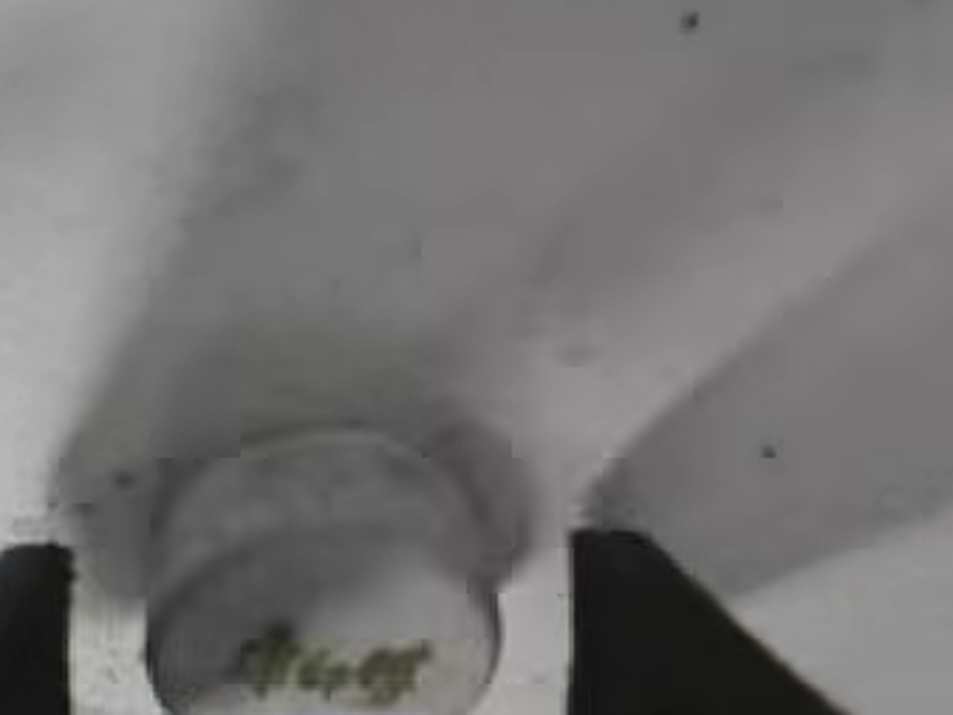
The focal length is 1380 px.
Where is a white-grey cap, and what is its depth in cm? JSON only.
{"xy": [323, 634], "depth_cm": 10.3}
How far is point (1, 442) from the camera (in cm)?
11.7
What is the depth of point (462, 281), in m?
0.10
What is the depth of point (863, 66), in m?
0.09
